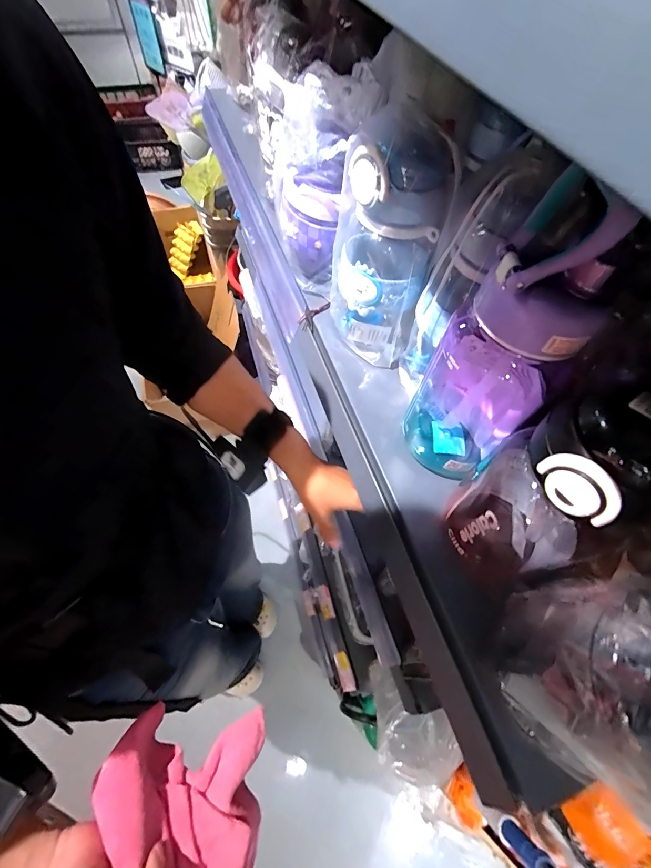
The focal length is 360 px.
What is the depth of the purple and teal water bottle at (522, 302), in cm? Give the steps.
Endpoints: (621, 199), (418, 462)
Real span: about 24.7 cm
Apparent span = sqrt((621 - 418)^2 + (462 - 199)^2) = 332 px
Distance from the camera = focal length * real span / apparent span = 360 * 24.7 / 332 = 26.8 cm
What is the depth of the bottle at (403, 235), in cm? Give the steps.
Endpoints: (424, 114), (347, 346)
Real span: about 23.5 cm
Apparent span = sqrt((424 - 347)^2 + (346 - 114)^2) = 244 px
Distance from the camera = focal length * real span / apparent span = 360 * 23.5 / 244 = 34.7 cm
